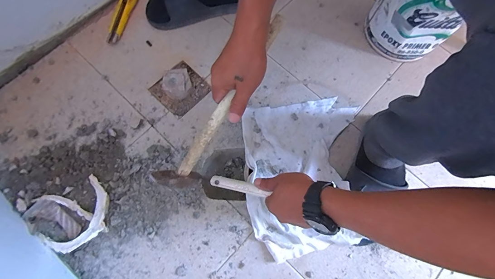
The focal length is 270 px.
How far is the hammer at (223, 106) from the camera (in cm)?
42.8
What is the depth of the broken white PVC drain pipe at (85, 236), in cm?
48.1
